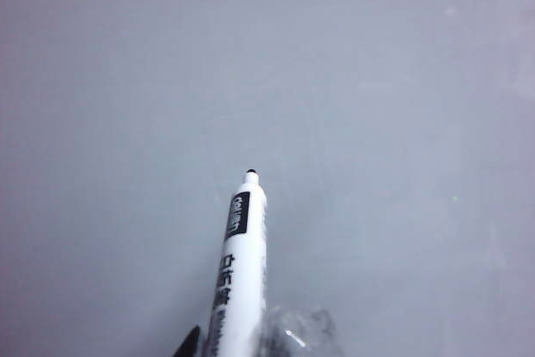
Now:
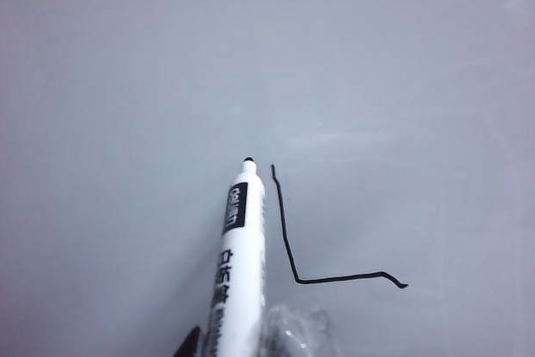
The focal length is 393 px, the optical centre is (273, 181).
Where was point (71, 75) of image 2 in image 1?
[84, 74]
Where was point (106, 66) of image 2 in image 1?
[106, 68]
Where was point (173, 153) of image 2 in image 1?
[148, 118]
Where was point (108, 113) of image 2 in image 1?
[108, 96]
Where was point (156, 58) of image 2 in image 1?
[136, 63]
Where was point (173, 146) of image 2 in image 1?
[147, 113]
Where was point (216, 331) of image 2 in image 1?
on the gripper
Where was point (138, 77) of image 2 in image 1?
[126, 74]
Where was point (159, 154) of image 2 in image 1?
[139, 119]
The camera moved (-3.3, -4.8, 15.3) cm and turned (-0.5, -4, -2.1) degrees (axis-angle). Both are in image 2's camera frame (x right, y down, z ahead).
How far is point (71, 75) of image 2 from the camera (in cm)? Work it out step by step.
Match in image 1: (84, 74)
Lens distortion: small
Corrected for the turn = (84, 74) rotated by (0.5, 4, 2.1) degrees = (120, 67)
Disparity in x = 120 − 71 = 49 px
Pixels from centre = 120 − 273 = -153 px
Depth = (focal length × move right − pixels from centre × move ahead) ÷ disparity = (393 × (-3.3) − (-153) × 15.3) ÷ 49 = (-1296.9 − (-2340.9)) ÷ 49 = 1044 ÷ 49 = 21.3 cm
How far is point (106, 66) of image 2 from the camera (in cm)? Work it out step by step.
Match in image 1: (106, 68)
Lens distortion: small
Corrected for the turn = (106, 68) rotated by (0.5, 4, 2.1) degrees = (141, 62)
Disparity in x = 141 − 106 = 35 px
Pixels from centre = 141 − 273 = -132 px
Depth = (focal length × move right − pixels from centre × move ahead) ÷ disparity = (393 × (-3.3) − (-132) × 15.3) ÷ 35 = (-1296.9 − (-2019.6)) ÷ 35 = 722.7 ÷ 35 = 20.6 cm
